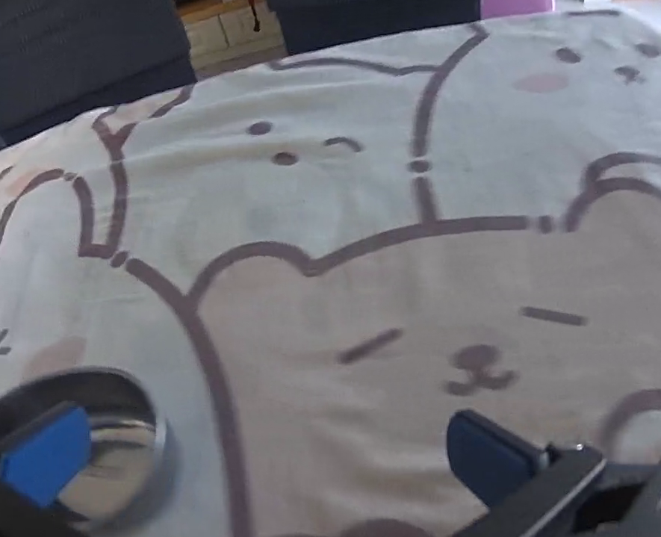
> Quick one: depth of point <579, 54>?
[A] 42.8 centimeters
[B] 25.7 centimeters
A
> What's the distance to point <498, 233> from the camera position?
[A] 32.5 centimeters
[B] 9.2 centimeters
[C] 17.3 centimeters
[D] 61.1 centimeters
A
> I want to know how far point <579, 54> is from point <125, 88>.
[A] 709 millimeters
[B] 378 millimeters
A
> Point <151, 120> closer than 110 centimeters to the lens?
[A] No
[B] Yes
B
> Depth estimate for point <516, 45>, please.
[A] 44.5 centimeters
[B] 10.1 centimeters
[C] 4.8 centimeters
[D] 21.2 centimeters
A
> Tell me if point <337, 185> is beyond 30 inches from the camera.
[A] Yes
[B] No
B
